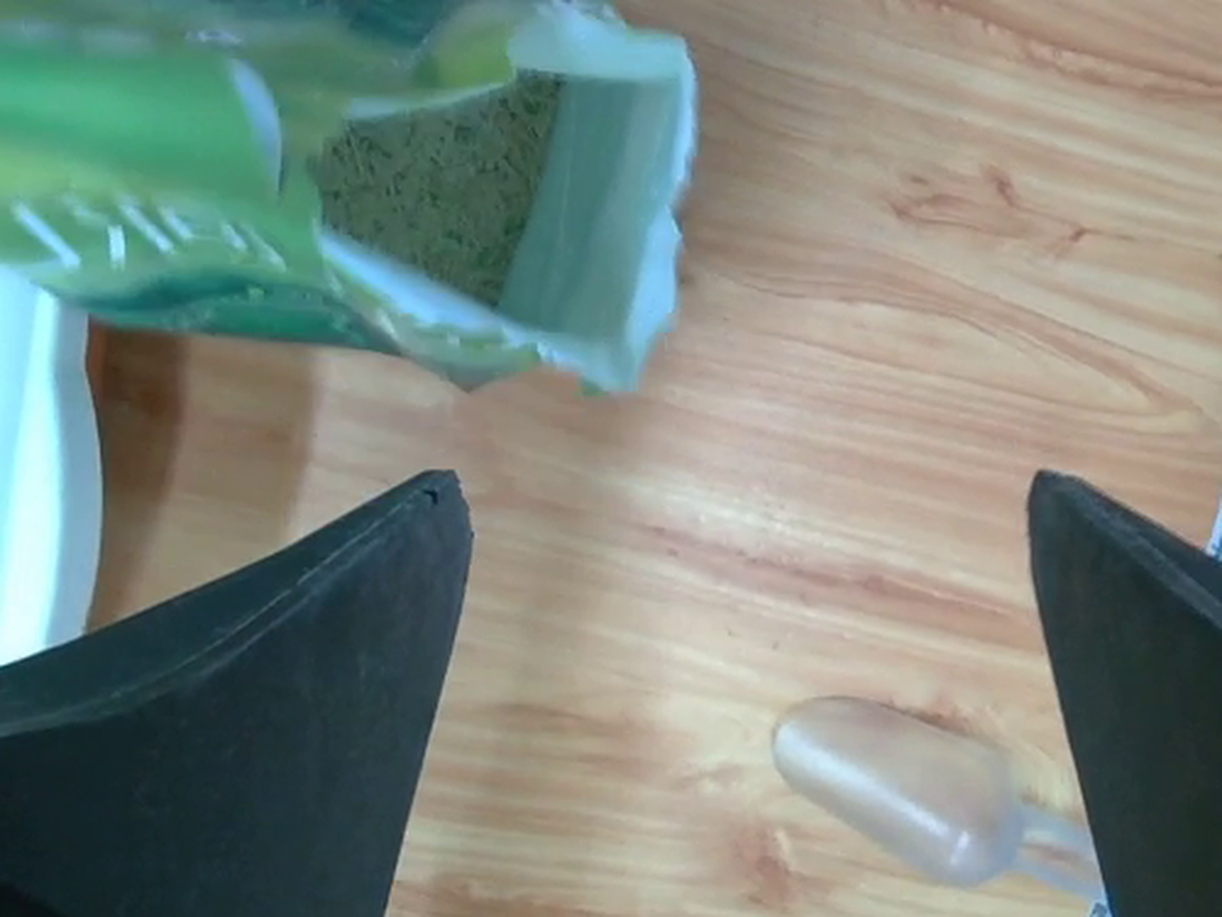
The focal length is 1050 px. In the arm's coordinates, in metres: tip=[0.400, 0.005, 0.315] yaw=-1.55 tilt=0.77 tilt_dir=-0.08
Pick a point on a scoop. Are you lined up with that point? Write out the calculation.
Scoop: pixel (910, 781)
Spot straight below the gripper: (676, 328)
Offset right in the picture ~ 0.101 m
Offset up in the picture ~ -0.202 m
Picture right, in the arm's axes = (cos(yaw), sin(yaw)) = (cos(-1.55), sin(-1.55)) = (0.021, -1.000)
Picture up, in the arm's axes = (-sin(yaw), cos(yaw)) = (1.000, 0.021)
Move = offset right * picture right + offset up * picture up = 0.101 * (0.021, -1.000) + (-0.202) * (1.000, 0.021) = (-0.200, -0.105) m
Goal = tip + move = (0.400, 0.005) + (-0.200, -0.105) = (0.200, -0.100) m
Length of the move = sqrt((-0.200)**2 + (-0.105)**2) = 0.226 m
Lined up (within 0.02 m)? 0.226 >= 0.02, so no
